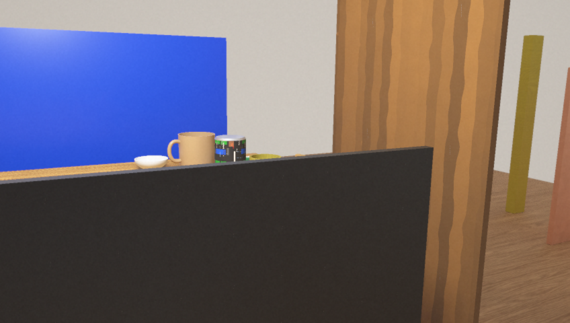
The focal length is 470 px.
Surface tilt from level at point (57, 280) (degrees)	90
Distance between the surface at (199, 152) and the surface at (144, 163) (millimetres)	141
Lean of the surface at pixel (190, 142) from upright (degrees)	1
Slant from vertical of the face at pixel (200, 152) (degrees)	2
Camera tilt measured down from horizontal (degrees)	11
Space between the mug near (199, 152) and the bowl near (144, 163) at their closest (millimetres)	8
